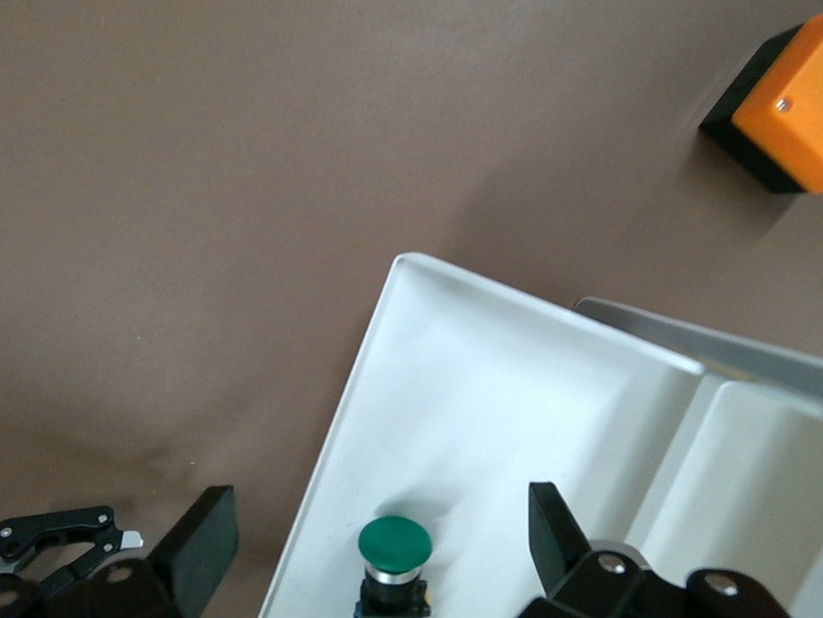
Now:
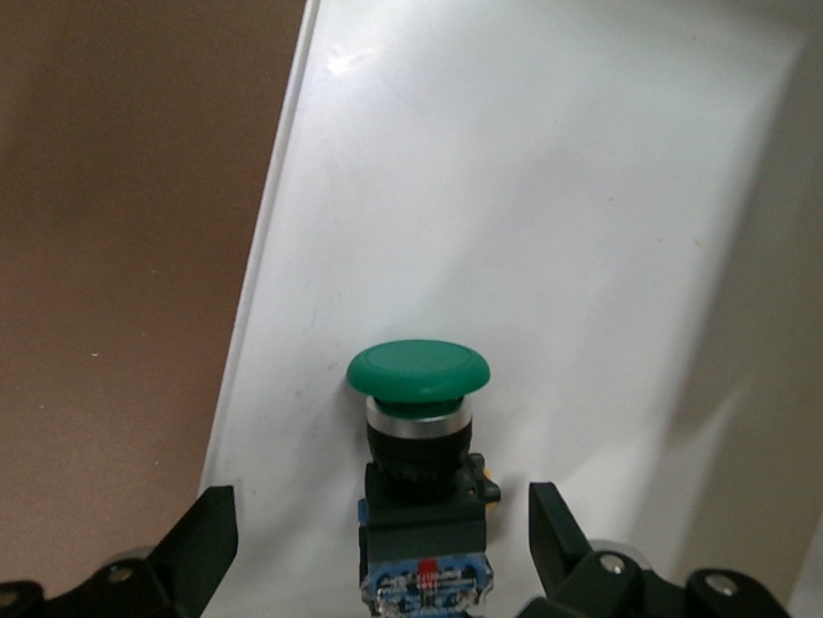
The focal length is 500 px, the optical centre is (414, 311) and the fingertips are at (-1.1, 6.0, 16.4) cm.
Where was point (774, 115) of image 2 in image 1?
[612, 412]
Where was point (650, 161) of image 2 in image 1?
[539, 430]
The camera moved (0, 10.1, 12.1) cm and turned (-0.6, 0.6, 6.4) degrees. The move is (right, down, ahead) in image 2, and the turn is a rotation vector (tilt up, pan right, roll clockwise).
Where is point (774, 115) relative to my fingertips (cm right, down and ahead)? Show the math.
Same point in image 1: (612, 412)
Lens distortion: small
Without the rotation = (612, 412) rotated by (0.6, -0.6, -6.4) degrees = (615, 384)
Shift in y = 384 - 115 = 269 px
Pixels from centre = 384 - 311 = 73 px
Depth = (focal length · move down - pixels from centre · move ahead) / shift = (500 · 10.1 - 73 · 12.1) / 269 = (5050 - 883.3) / 269 = 4166.7 / 269 = 15.5 cm
Right of the camera ≈ 11.3 cm
Down from the camera ≈ -6.2 cm
From the fingertips = (right, down, depth) - fingertips = (11.3, -6.2, 15.5) - (-1.1, 6.0, 16.4) = (12.4, -12.2, -0.9) cm
If I closed now, would that point be between the fingertips? no
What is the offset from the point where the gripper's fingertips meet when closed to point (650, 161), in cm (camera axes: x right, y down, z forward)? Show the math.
Same point in image 1: (539, 430)
Lens distortion: small
Without the rotation = (539, 430) rotated by (0.6, -0.6, -6.4) degrees = (545, 410)
Shift in y = 410 - 161 = 249 px
Pixels from centre = 410 - 311 = 99 px
Depth = (focal length · move down - pixels from centre · move ahead) / shift = (500 · 10.1 - 99 · 12.1) / 249 = (5050 - 1197.9) / 249 = 3852.1 / 249 = 15.5 cm
Right of the camera = (x - centre x) · depth / focal length = (650 - 414) · 15.5 / 500 = 7.3 cm
Down from the camera = (y - centre y) · depth / focal length = (161 - 311) · 15.5 / 500 = -4.7 cm
From the fingertips = (right, down, depth) - fingertips = (7.3, -4.7, 15.5) - (-1.1, 6.0, 16.4) = (8.4, -10.7, -0.9) cm
If I closed now, would that point be between the fingertips? no
